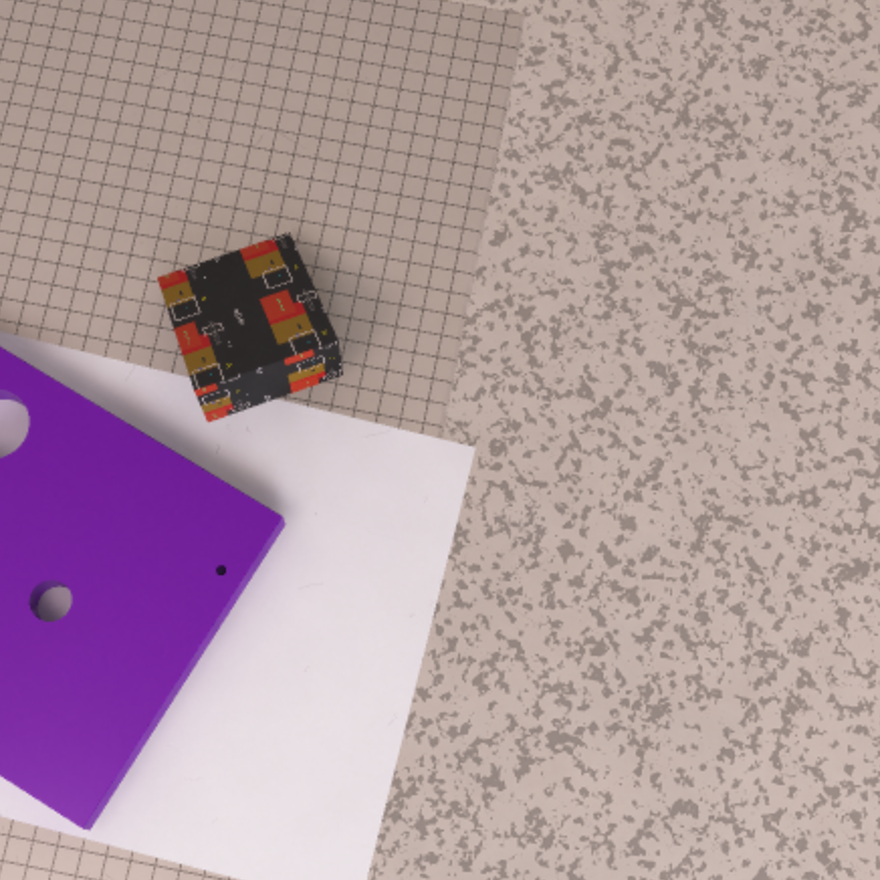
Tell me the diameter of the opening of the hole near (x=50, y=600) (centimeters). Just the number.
2.3
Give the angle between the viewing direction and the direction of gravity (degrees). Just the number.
15
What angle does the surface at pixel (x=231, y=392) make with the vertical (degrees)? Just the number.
0
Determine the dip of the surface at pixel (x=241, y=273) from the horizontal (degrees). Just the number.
34
